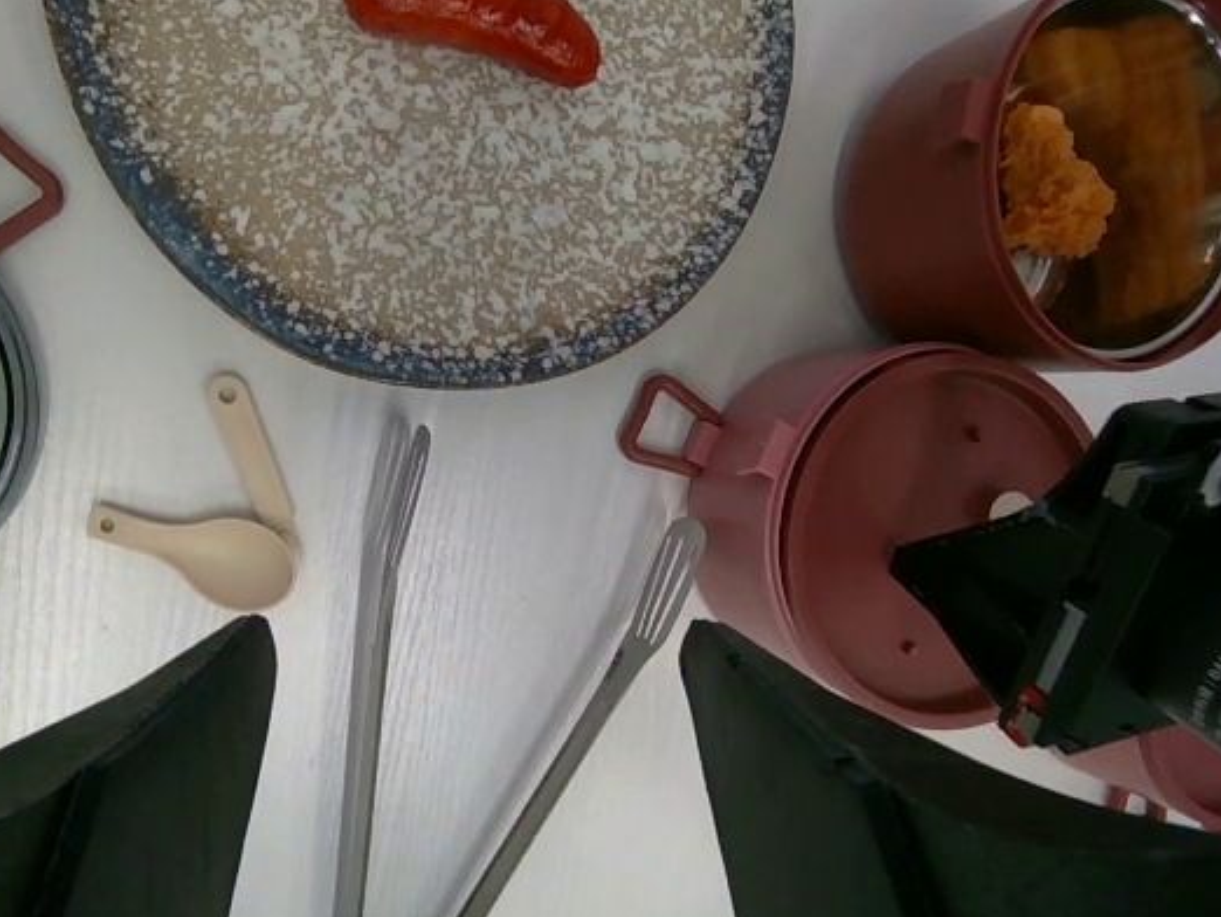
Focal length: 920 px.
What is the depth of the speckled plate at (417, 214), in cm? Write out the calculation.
Real span ≈ 24.7 cm
Edges: (108, 171), (766, 171)
Apparent span = 766 - 108 = 658 px
Depth = focal length × real span / apparent span = 920 × 24.7 / 658 = 34.5 cm
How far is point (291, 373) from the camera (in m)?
0.343
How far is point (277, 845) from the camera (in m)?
0.363
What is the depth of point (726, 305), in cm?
39.0
